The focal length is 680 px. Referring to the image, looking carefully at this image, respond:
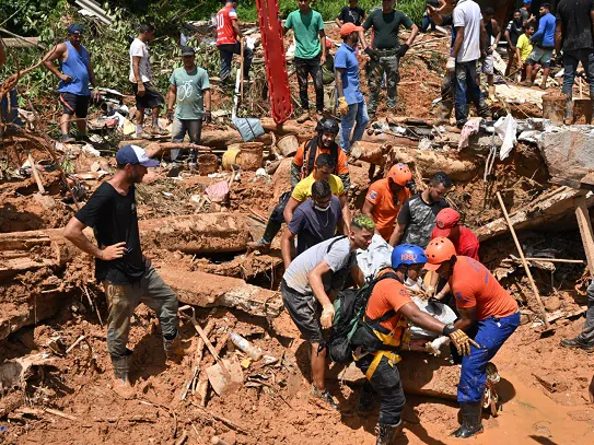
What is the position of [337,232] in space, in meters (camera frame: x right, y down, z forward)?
(0.45, 0.11, 7.67)

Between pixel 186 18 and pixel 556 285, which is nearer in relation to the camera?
pixel 556 285

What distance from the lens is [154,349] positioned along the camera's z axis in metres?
7.01

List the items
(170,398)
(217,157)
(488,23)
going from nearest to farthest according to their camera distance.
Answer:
(170,398) → (217,157) → (488,23)

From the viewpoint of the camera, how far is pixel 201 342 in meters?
7.00

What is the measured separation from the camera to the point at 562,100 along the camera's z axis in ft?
31.4

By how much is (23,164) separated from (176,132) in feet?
7.64

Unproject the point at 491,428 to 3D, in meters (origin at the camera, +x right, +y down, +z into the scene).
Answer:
(1.85, 1.96, 6.45)

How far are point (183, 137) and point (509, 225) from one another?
17.0ft

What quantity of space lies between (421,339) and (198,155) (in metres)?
5.14

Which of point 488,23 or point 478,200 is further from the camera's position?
point 488,23

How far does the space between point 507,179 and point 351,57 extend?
2.82 m

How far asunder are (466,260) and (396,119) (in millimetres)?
5040

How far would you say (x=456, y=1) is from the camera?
12.7m

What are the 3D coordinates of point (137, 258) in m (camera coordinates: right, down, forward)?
(-1.41, 0.32, 6.10)

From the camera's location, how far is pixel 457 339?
5.10 metres

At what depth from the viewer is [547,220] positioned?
859 cm

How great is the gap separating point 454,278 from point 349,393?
168cm

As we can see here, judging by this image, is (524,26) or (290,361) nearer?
(290,361)

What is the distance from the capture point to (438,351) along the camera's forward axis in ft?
21.7

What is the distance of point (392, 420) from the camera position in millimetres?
5818

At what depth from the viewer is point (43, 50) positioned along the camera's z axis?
14.2 meters

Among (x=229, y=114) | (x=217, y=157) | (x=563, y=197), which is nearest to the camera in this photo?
(x=563, y=197)
